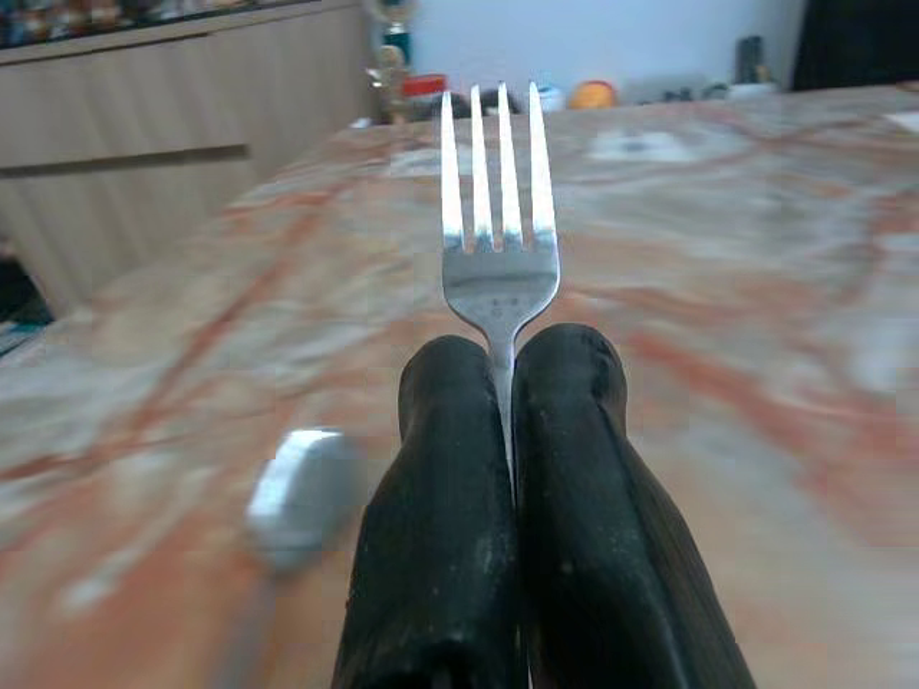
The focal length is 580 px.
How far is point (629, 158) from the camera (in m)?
0.568
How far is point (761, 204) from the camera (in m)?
0.431
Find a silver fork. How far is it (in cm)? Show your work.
Location: (496, 287)
Edge pixels: (444, 290), (556, 288)
Size in pixels = √((556 − 444)² + (290 − 288)²) = 112 px
Physical size ≈ 2.3 cm
Depth = focal length × physical size / size in pixels = 580 × 2.3 / 112 = 11.9 cm
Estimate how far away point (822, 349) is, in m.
0.268
